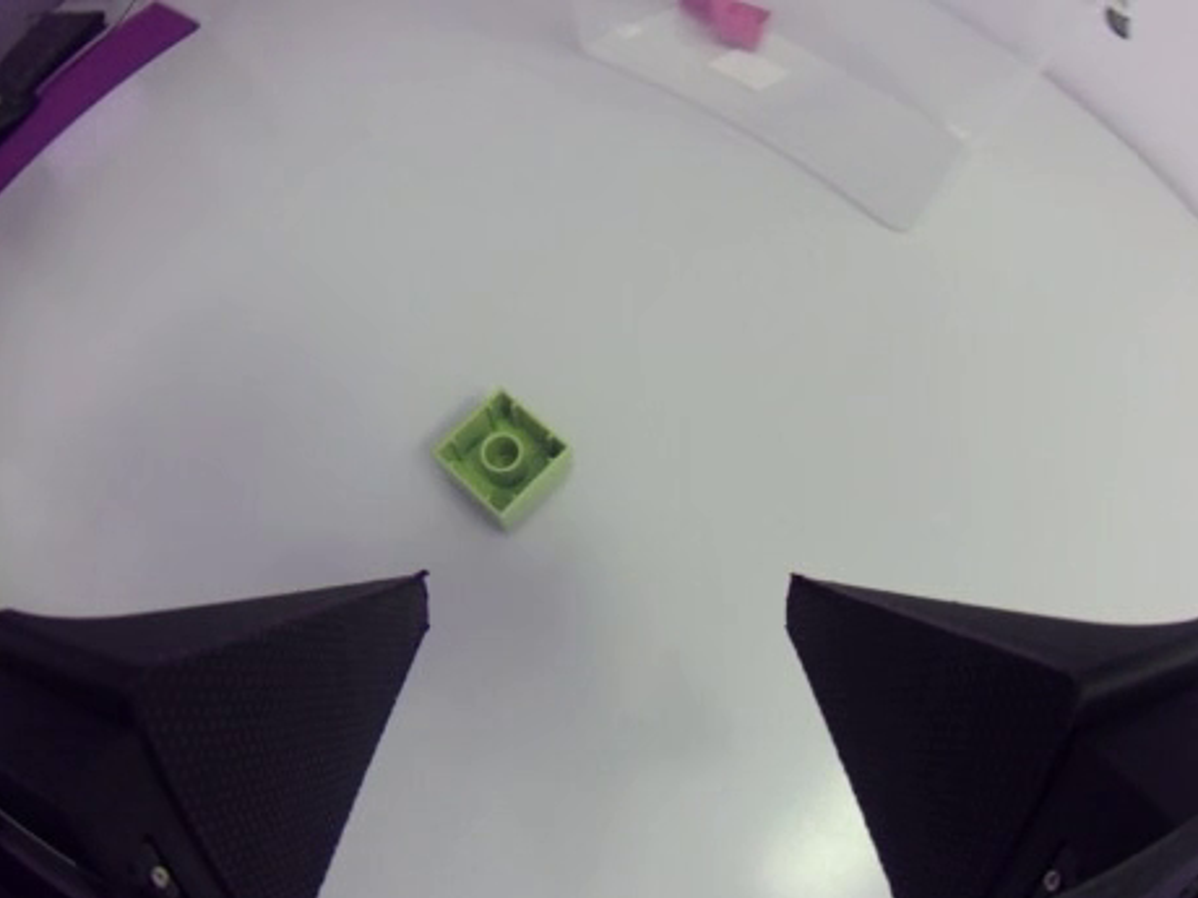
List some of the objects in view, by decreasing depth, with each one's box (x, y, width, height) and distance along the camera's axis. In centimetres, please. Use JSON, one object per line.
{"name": "clear plastic container", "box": [576, 0, 520, 229], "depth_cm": 31.3}
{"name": "green toy brick", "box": [435, 390, 135, 138], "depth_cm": 19.1}

